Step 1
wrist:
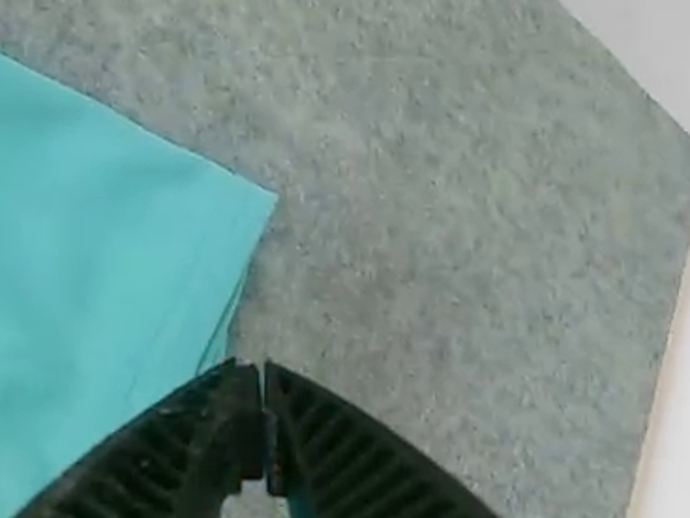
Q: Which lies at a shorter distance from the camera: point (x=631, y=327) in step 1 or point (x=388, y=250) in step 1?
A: Point (x=388, y=250) in step 1.
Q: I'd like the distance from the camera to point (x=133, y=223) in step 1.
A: 11.7 inches.
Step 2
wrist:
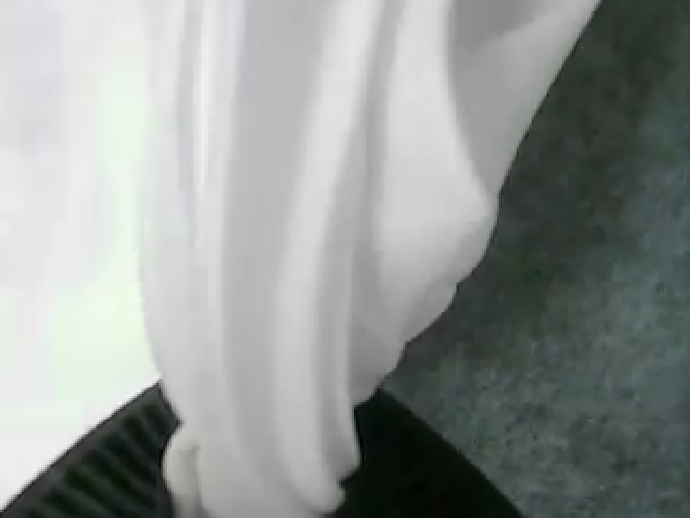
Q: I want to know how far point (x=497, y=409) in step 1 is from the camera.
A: 16.9 inches.
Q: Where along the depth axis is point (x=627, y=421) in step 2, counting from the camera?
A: 7.4 inches.
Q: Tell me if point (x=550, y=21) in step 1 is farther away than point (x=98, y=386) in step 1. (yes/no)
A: Yes.
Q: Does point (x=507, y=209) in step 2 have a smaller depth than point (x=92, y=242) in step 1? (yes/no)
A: Yes.
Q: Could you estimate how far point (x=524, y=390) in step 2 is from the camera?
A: 7.4 inches.
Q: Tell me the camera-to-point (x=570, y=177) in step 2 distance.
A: 6.7 inches.
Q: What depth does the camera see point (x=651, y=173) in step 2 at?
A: 6.7 inches.
